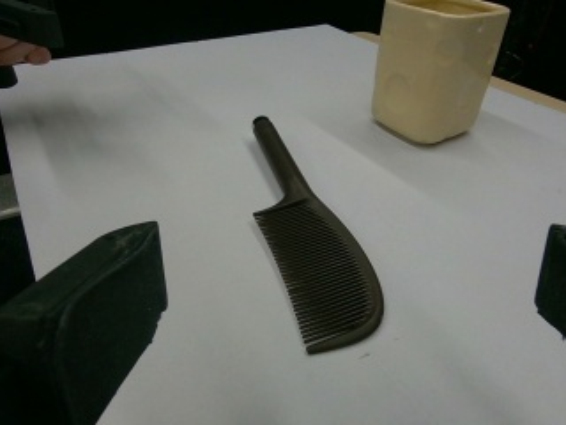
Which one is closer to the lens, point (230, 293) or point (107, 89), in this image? Point (230, 293)
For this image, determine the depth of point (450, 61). 282 millimetres
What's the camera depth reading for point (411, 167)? 312 millimetres
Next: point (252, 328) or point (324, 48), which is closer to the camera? Point (252, 328)
